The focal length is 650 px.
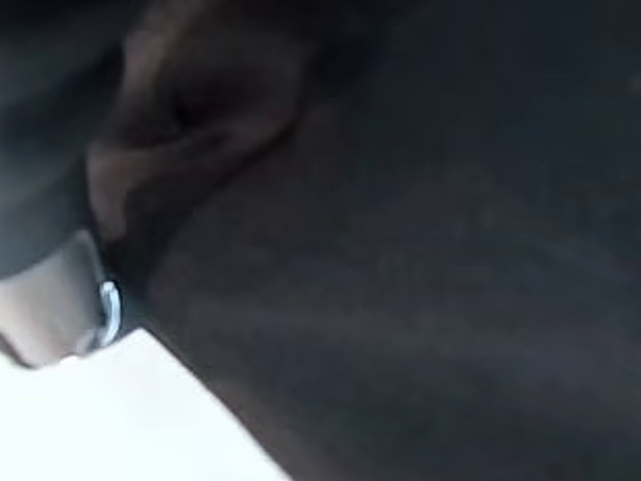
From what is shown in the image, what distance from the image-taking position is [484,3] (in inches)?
3.41

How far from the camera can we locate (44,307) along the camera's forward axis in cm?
8.2

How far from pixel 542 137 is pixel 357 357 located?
3.3cm

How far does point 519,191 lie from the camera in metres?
0.078

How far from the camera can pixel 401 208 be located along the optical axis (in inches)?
3.25

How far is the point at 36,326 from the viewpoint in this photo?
8.4 centimetres

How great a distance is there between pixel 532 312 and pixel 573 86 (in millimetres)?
26

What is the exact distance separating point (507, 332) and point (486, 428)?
0.41 inches

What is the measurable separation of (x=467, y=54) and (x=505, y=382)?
0.133ft

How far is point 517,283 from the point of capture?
0.075 m

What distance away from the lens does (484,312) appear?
75 mm

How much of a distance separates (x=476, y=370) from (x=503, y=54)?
38 millimetres

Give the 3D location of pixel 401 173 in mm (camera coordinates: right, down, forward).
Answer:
(10, -9, 84)

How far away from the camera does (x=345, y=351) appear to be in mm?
81

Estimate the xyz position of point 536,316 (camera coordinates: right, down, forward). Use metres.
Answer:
(0.022, 0.008, 0.073)

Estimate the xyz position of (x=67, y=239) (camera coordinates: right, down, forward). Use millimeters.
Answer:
(-31, 0, 77)

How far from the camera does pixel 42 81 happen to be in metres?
0.058
